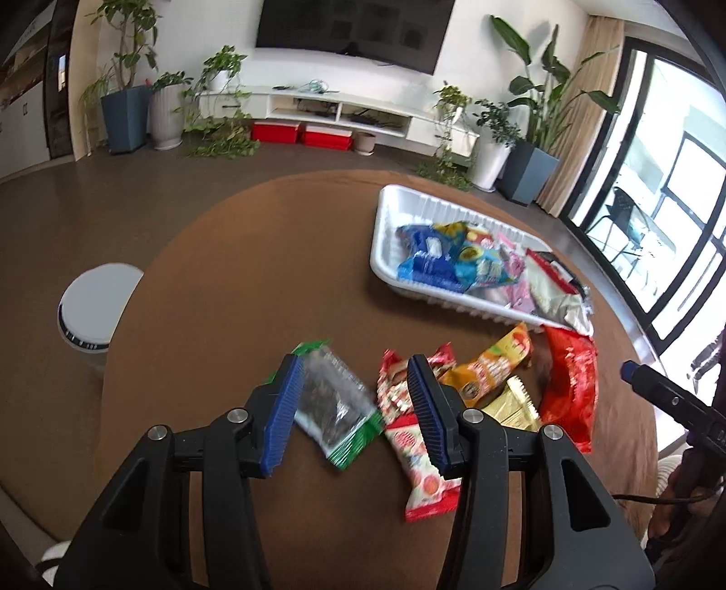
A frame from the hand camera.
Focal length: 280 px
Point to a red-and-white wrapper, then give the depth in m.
x=420, y=459, 0.14m
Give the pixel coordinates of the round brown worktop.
x=254, y=282
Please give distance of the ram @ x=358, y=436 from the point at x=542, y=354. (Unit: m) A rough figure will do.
Not visible.
